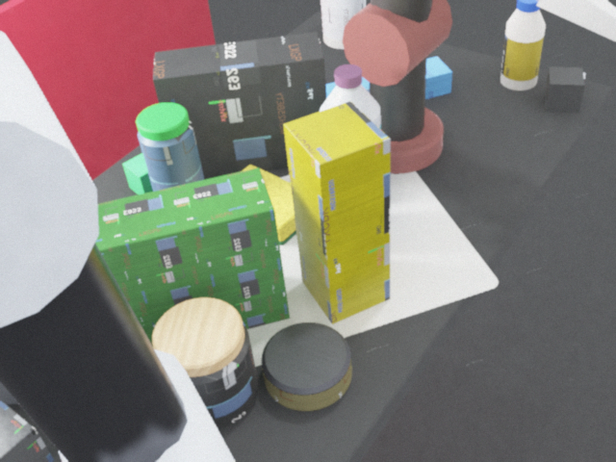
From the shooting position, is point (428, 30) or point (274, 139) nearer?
point (428, 30)

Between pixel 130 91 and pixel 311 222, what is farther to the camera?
pixel 130 91

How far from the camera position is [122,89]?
1346 millimetres

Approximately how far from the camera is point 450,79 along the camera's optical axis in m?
1.057

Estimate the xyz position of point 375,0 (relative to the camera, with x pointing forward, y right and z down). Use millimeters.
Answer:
(827, 75, -254)

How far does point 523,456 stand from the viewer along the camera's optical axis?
5.165ft

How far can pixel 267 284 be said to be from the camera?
744mm

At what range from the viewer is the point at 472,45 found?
280.4 cm

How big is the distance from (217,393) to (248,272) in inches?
4.93

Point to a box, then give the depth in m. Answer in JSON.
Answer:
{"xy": [243, 96], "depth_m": 0.895}

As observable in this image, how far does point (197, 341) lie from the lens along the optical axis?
0.652 m

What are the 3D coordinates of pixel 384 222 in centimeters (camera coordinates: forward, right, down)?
(71.7, 7.3, -0.8)

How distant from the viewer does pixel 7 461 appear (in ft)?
2.090

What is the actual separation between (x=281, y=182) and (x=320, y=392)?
0.308 meters

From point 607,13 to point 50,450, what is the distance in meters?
0.642

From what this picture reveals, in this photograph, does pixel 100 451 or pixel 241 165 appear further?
pixel 241 165

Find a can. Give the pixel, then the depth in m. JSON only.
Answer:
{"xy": [307, 366], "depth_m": 0.698}

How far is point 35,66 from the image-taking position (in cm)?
117.6

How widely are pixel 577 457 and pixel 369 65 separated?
108.0 cm
